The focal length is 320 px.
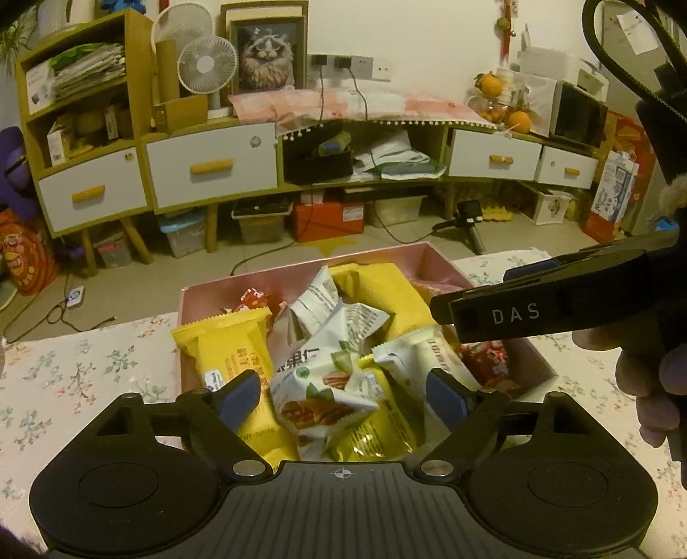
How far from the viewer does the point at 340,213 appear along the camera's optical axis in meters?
1.019

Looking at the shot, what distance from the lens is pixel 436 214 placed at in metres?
1.207

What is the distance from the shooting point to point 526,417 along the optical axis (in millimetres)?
79

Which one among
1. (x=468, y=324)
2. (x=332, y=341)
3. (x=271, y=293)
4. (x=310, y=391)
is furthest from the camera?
(x=271, y=293)

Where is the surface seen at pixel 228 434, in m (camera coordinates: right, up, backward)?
(-0.030, -0.035, -0.073)

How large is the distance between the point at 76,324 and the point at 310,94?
38.39 inches

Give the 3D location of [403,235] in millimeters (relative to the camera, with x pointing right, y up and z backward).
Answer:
(204, 213, -1087)

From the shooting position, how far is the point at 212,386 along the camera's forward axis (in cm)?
17.8

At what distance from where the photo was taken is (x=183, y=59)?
2.153 feet

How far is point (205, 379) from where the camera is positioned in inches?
7.06

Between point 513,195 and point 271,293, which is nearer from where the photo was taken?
point 271,293

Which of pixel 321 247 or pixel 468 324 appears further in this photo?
pixel 321 247

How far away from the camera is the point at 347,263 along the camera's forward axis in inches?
12.31

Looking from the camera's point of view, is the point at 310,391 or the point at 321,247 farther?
the point at 321,247

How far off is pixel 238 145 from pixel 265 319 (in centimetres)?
73.3

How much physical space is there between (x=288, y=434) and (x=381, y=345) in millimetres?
90

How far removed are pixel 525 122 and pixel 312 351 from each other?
137.1 cm

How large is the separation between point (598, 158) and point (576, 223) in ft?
1.254

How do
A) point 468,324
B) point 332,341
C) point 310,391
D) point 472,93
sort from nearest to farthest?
point 468,324 → point 310,391 → point 332,341 → point 472,93

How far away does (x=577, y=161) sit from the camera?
108.9 cm

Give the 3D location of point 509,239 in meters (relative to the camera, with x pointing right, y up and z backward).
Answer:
(0.652, 0.230, -1.140)

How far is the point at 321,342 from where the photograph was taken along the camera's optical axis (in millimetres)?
178

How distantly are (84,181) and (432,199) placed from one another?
4.100 ft
